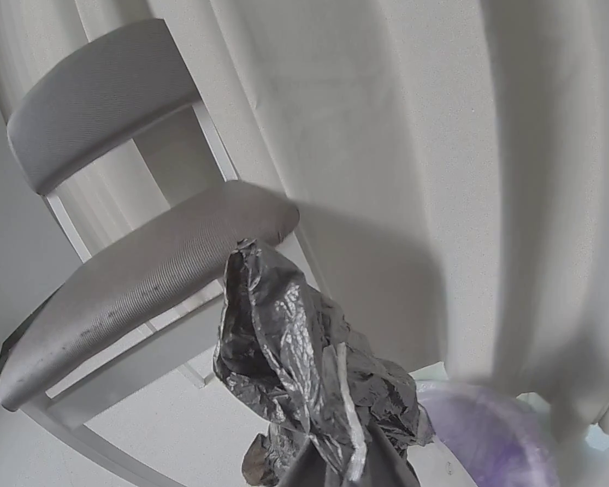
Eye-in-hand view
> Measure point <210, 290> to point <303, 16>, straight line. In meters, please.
0.28 m
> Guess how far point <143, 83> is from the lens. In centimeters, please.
45 cm
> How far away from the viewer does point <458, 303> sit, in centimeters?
33 cm
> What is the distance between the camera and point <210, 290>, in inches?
9 in
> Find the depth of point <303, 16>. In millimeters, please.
247 mm
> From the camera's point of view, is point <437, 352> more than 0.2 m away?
yep
